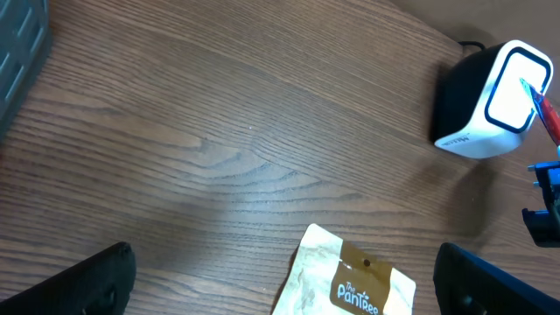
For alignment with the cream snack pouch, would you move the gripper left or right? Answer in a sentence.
Pretty sure it's right.
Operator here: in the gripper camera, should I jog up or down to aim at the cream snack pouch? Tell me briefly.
Needs to go down.
